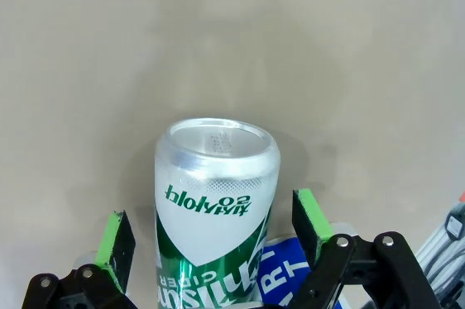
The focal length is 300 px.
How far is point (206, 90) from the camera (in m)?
0.148
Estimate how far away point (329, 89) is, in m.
0.155
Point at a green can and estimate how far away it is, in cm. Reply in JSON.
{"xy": [216, 194], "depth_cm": 10.2}
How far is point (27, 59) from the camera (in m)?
0.132
